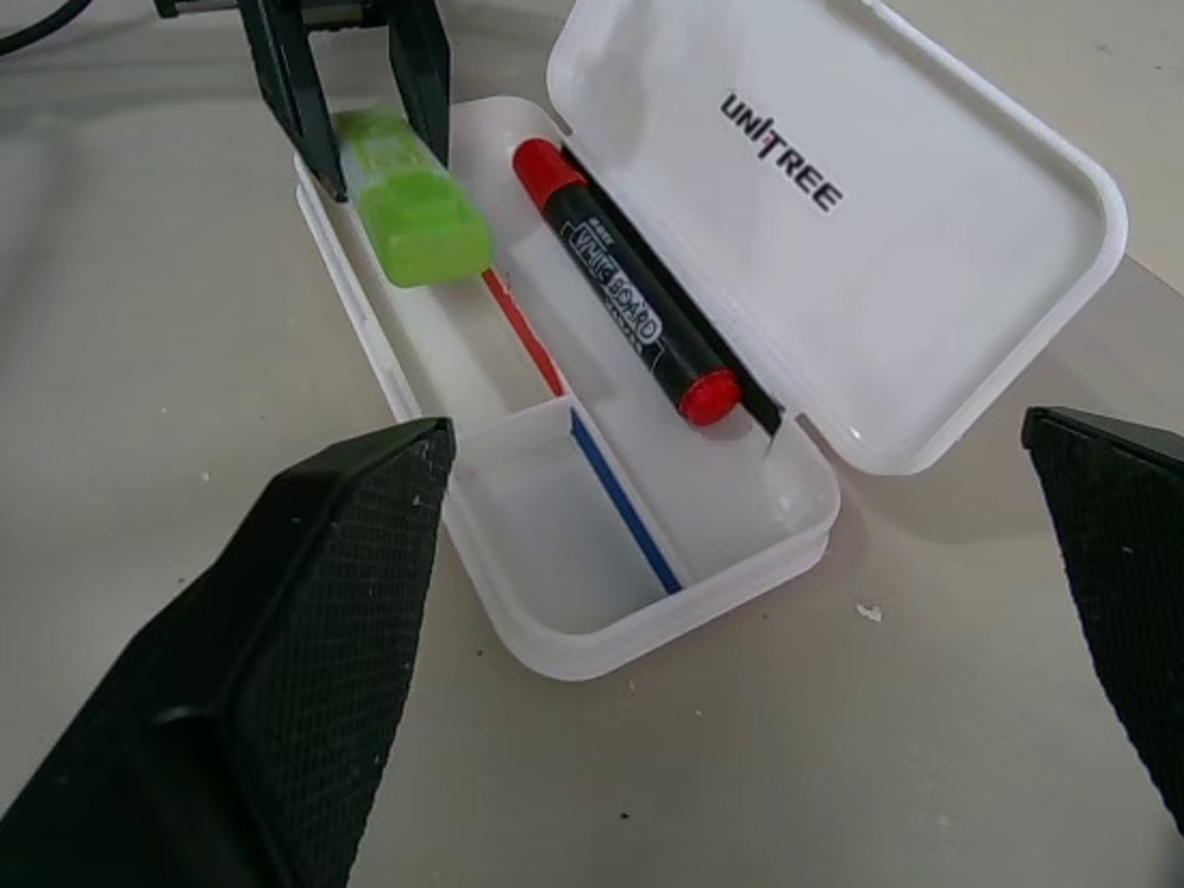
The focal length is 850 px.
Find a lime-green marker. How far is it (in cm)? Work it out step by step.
Pixel: (426, 233)
Edge pixels: (358, 216), (451, 175)
Size in the image = sqrt((451 - 358)**2 + (216 - 175)**2) = 102 px
Physical size ~ 3.0 cm
Depth = focal length * physical size / size in the image = 850 * 3.0 / 102 = 25.0 cm
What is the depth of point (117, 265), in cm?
25.7
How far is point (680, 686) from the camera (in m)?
0.19
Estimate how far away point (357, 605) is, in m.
0.07
